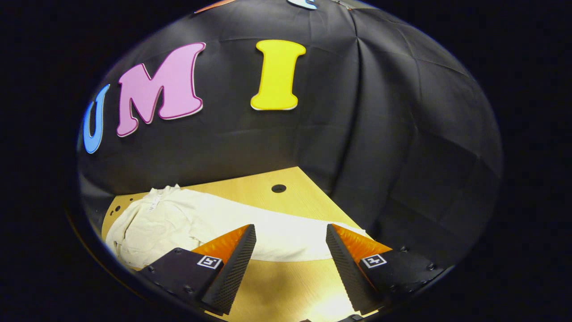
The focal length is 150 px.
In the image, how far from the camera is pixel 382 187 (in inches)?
21.20

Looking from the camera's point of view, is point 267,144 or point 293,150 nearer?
point 267,144

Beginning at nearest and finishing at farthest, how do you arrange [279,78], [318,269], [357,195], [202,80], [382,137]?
[318,269], [202,80], [279,78], [382,137], [357,195]

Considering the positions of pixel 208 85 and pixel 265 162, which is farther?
pixel 265 162

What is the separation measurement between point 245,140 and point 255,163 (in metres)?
0.131

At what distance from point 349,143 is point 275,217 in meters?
0.486

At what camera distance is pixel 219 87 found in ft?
1.152

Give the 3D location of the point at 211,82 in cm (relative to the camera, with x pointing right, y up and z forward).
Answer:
(-23.6, 28.9, 32.8)

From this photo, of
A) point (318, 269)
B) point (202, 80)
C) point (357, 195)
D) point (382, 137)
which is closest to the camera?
point (318, 269)

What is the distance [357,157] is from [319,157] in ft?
0.595

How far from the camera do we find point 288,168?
672 mm

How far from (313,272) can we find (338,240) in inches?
8.39

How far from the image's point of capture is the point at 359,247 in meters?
0.086

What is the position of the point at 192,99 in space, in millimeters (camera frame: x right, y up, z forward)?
(-291, 229, 328)

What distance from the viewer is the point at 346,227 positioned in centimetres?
32.8

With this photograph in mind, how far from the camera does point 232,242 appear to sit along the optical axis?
0.338ft

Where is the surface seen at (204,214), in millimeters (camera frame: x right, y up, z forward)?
(-251, -173, 360)

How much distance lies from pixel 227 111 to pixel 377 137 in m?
0.585

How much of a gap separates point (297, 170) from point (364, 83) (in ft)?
1.831

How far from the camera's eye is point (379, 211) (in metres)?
0.565

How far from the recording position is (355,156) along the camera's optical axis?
0.592 meters

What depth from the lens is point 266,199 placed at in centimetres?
46.4
